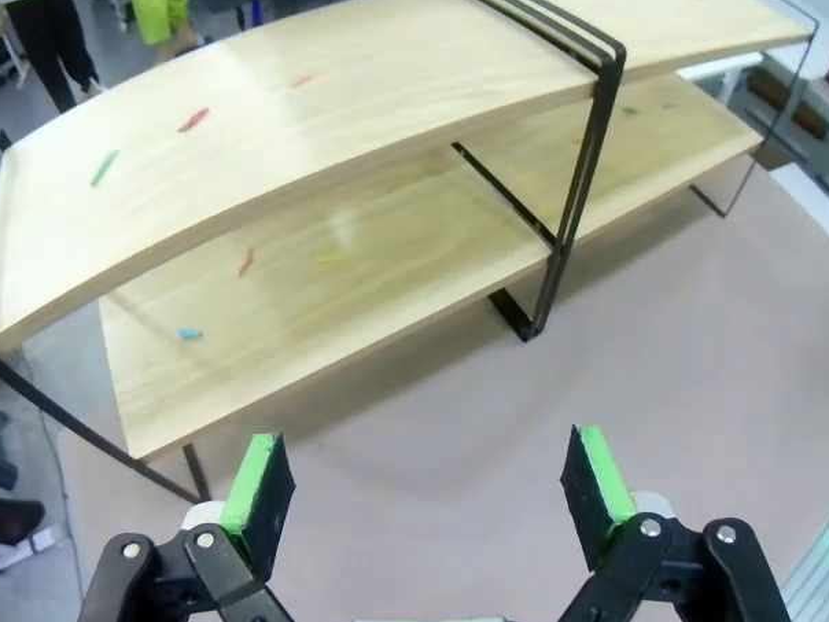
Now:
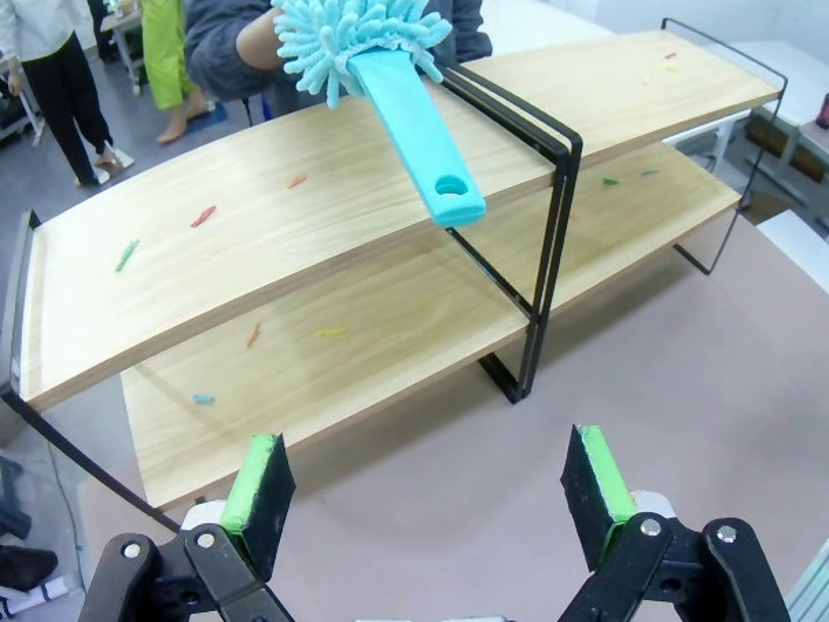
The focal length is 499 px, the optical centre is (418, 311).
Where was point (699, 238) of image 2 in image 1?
[715, 178]
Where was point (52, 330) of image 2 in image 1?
[16, 257]
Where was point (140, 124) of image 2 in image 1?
[127, 60]
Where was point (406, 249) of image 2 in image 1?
[415, 170]
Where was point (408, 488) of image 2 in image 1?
[412, 430]
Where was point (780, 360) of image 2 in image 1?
[794, 311]
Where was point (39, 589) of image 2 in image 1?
[26, 542]
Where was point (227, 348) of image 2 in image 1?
[216, 277]
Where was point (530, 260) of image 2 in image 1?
[551, 186]
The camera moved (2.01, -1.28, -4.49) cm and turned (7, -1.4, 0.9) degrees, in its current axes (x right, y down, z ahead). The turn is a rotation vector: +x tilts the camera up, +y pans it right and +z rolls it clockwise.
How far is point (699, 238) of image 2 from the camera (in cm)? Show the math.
In image 1: (715, 178)
Lens distortion: too large to triangulate
Estimated depth ≈ 77.4 cm
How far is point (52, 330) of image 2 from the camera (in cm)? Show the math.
In image 1: (16, 257)
Lens distortion: too large to triangulate
Estimated depth ≈ 26.7 cm
